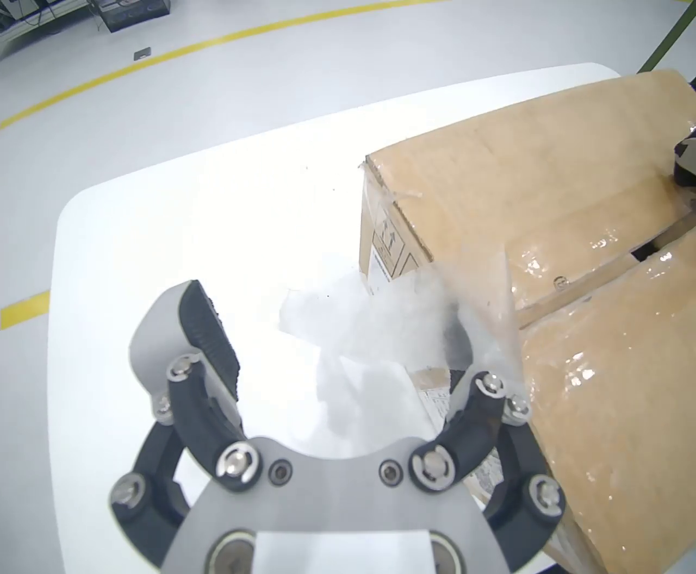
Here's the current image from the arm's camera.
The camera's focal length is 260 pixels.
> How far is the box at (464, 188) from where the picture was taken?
Roughly 5.7 inches from the viewpoint.
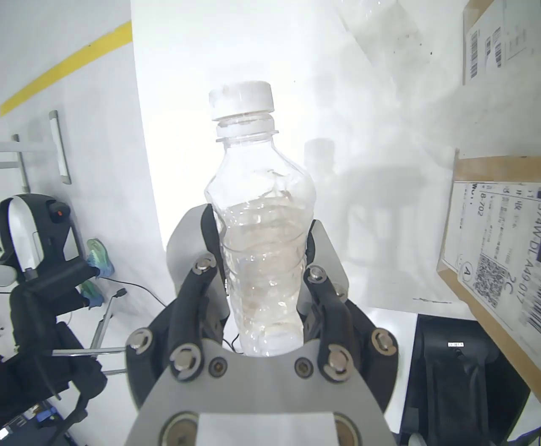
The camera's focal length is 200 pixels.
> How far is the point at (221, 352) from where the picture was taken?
Roughly 2.4 inches from the viewpoint.
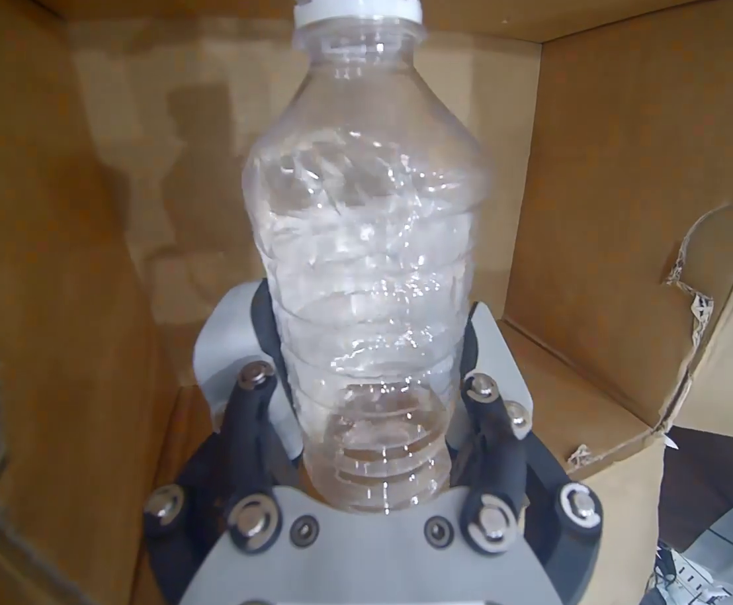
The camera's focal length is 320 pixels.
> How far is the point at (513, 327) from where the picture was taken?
Roughly 11.7 inches from the viewpoint.
